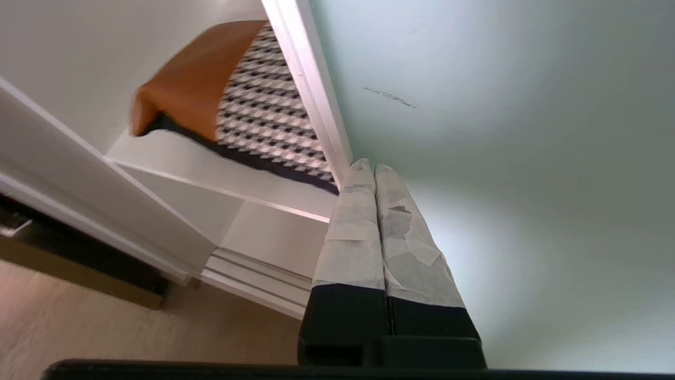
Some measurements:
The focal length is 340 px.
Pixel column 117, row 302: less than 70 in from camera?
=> yes
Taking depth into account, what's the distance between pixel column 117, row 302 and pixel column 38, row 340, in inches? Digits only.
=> 11.5
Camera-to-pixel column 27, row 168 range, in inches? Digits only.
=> 21.6
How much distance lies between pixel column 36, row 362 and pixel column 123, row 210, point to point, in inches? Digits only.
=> 32.1
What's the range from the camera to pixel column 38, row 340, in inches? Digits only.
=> 44.6
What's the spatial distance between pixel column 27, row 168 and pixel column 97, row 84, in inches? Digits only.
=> 7.0
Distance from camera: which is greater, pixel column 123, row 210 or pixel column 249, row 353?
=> pixel column 249, row 353
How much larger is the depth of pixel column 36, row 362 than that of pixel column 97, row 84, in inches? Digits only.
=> 19.6
